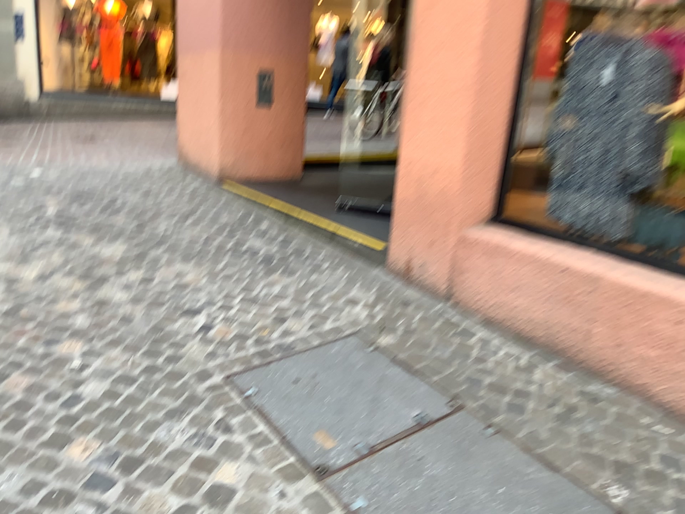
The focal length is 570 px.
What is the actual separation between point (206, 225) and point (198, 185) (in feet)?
3.48

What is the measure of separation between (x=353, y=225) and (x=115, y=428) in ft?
7.67

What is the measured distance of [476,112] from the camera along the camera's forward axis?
2.86 m

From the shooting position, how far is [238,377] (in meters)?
2.36

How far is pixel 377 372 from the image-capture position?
244 cm

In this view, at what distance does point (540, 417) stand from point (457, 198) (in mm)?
1241

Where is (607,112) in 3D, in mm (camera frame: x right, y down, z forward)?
(1398, -749, 2934)

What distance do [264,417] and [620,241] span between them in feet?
7.14

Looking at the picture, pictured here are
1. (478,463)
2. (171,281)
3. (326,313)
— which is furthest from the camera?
(171,281)

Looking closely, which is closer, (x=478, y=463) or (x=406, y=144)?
(x=478, y=463)

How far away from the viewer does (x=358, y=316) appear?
2.92 metres

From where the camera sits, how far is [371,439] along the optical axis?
2.05 metres

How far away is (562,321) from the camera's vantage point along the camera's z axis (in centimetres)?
262

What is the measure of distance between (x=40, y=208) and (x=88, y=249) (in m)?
0.95

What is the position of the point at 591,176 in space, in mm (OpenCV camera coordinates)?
(1358, -430, 3029)

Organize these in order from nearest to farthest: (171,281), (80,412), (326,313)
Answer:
(80,412), (326,313), (171,281)

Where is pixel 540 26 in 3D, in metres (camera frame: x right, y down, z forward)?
(1.05, -1.19, 2.92)

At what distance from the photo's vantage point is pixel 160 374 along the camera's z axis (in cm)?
235

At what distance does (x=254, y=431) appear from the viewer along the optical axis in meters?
2.06

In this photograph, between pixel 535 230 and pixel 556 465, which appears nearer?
pixel 556 465

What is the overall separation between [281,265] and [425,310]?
37.9 inches

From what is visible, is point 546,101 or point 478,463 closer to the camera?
point 478,463

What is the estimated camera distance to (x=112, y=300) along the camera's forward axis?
2.95m
